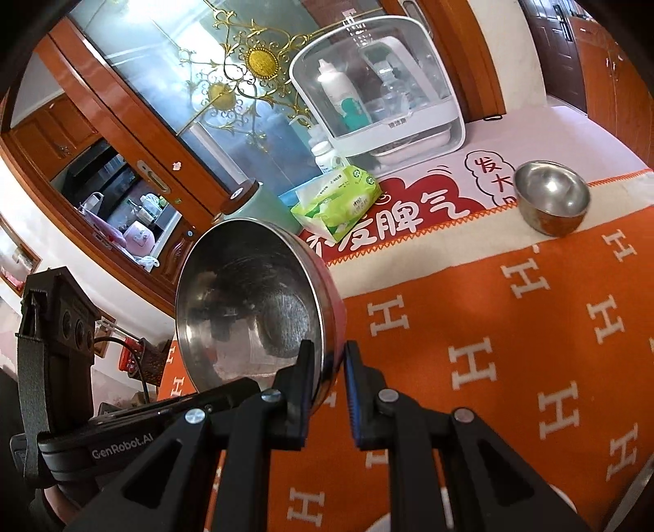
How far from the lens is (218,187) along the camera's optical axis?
0.63 metres

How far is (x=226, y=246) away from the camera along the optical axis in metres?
0.15

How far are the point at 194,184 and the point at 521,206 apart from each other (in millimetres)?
766

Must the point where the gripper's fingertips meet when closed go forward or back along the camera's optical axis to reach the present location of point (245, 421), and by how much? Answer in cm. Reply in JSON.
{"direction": "back", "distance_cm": 6.6}

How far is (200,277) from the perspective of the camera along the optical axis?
15.9cm

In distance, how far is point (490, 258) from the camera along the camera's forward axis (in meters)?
0.25

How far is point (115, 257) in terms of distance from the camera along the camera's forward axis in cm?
90.2

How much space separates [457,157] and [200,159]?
63.5cm

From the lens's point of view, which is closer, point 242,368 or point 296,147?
point 242,368

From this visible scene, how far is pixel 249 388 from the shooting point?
0.461 ft

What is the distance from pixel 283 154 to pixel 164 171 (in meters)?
0.39

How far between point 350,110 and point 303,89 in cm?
9.4

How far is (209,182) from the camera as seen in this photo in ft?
2.03

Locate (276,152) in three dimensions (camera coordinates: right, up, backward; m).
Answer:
(-0.135, 0.341, -0.585)

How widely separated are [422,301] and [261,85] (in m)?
0.56

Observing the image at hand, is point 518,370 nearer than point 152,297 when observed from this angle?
Yes

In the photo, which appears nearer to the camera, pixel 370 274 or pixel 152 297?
pixel 370 274

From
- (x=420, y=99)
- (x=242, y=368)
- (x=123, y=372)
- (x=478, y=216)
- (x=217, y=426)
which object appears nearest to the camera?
(x=217, y=426)

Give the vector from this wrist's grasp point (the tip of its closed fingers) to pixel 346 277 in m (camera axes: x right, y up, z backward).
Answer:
(0.025, 0.043, -0.226)

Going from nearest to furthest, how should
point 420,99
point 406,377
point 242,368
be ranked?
point 242,368, point 406,377, point 420,99

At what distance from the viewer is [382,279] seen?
32.1 cm

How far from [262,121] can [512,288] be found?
62.3 centimetres

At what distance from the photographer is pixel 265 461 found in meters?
0.05

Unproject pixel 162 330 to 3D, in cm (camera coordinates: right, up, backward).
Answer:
(-104.9, -30.5, -131.3)

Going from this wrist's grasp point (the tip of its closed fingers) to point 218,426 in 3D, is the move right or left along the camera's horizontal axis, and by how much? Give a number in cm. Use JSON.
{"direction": "left", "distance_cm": 3.6}

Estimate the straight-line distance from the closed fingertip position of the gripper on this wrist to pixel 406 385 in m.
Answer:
0.14

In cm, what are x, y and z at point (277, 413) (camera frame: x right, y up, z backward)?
(-1.7, -4.3, -7.3)
